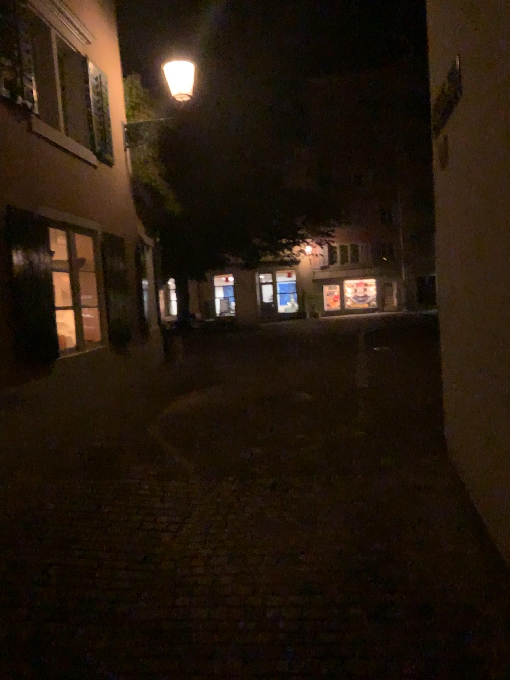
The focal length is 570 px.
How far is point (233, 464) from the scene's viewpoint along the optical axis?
472cm

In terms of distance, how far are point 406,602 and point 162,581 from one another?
1.24 meters

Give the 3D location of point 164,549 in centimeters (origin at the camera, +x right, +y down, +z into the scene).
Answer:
(-52, 127, 333)

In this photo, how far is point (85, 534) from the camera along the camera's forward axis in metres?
3.59

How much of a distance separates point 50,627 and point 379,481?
2.34 m

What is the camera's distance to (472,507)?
10.4 feet

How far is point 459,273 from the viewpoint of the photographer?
3.09 metres

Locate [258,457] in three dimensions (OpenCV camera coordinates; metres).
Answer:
(0.03, 1.07, 4.89)

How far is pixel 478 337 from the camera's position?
9.83 ft

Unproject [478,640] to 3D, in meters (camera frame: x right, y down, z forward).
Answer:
(0.90, 1.23, 2.27)

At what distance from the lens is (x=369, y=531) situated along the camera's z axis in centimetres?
327

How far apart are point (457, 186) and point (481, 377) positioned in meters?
1.00

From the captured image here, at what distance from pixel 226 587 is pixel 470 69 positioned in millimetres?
2710

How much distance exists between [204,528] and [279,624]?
3.73 ft

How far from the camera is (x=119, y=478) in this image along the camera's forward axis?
14.8 ft

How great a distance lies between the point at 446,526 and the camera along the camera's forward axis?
10.6ft

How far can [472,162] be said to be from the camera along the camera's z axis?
106 inches
